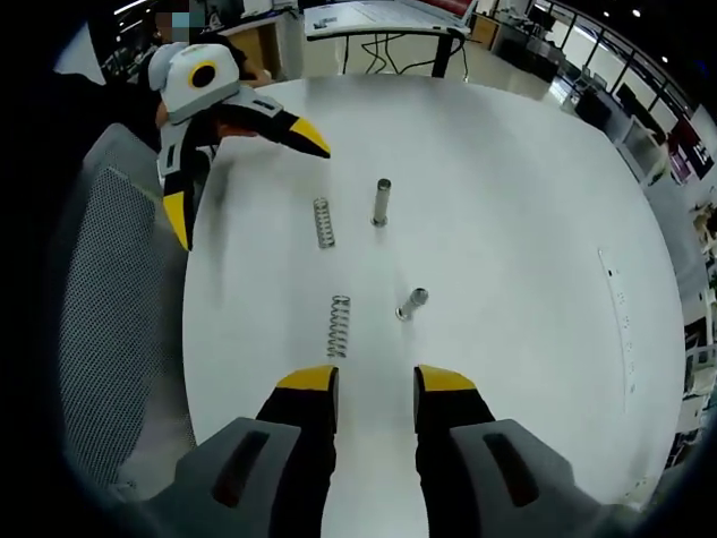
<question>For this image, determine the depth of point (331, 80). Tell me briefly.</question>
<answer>Estimated at 35.8 cm.</answer>
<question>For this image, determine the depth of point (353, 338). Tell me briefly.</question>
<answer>Estimated at 19.7 cm.</answer>
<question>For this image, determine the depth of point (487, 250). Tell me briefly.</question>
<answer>Estimated at 22.8 cm.</answer>
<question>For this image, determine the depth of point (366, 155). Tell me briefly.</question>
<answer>Estimated at 27.3 cm.</answer>
